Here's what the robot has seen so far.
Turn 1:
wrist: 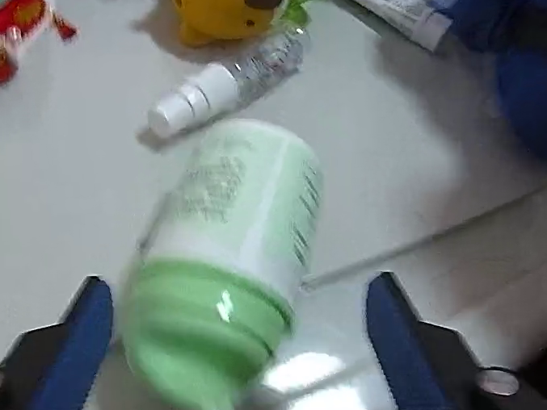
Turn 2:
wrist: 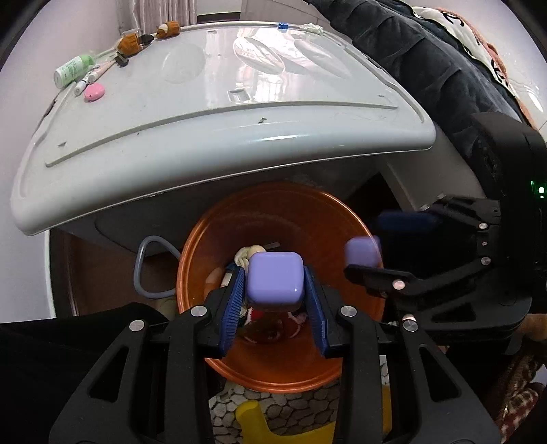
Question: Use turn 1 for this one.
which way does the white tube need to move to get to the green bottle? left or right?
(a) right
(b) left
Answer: (b) left

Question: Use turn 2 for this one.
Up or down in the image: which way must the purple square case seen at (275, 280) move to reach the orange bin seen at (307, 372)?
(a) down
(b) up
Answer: (a) down

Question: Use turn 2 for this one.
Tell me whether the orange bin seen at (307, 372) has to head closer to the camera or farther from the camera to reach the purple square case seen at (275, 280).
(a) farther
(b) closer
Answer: (b) closer

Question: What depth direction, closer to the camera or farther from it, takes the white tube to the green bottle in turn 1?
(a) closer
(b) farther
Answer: (a) closer

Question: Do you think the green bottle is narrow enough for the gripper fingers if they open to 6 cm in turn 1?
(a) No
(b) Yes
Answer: (b) Yes

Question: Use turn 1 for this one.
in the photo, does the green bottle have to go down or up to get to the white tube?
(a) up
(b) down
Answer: (a) up

